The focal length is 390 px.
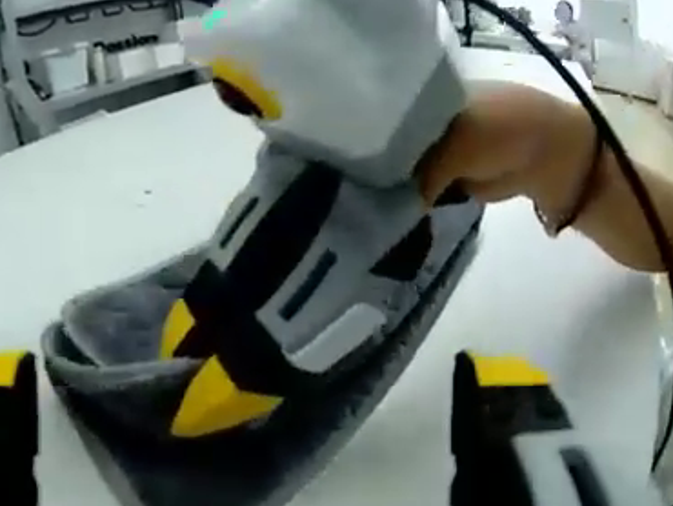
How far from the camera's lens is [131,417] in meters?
0.150

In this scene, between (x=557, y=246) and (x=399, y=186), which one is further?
(x=557, y=246)

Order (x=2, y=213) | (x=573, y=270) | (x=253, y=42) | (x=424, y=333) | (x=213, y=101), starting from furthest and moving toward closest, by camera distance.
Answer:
1. (x=213, y=101)
2. (x=2, y=213)
3. (x=573, y=270)
4. (x=424, y=333)
5. (x=253, y=42)

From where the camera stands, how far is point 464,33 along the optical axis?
191.2cm

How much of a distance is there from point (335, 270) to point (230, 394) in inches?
2.26

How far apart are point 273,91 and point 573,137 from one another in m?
0.136

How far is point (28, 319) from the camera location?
0.829ft

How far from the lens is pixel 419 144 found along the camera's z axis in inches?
4.35

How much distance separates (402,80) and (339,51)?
1.9cm

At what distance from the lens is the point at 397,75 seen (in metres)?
0.094

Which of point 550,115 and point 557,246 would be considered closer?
point 550,115

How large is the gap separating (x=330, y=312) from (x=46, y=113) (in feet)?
5.613

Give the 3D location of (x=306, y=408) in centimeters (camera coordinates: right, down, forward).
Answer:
(-1.3, 8.5, 19.6)

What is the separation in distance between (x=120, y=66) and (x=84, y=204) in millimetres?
1922

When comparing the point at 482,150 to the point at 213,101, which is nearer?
the point at 482,150

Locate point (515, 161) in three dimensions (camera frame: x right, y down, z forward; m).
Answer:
(0.075, -0.033, 0.141)

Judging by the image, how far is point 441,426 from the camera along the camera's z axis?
0.206 meters

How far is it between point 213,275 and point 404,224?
0.274 ft

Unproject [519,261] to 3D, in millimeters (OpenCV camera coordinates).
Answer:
(170, 14, 325)

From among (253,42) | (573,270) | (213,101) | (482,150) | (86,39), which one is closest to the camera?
(253,42)

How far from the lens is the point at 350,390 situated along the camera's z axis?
0.702ft

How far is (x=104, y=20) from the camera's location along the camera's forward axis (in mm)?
1938

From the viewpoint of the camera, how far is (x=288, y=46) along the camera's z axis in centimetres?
8.5
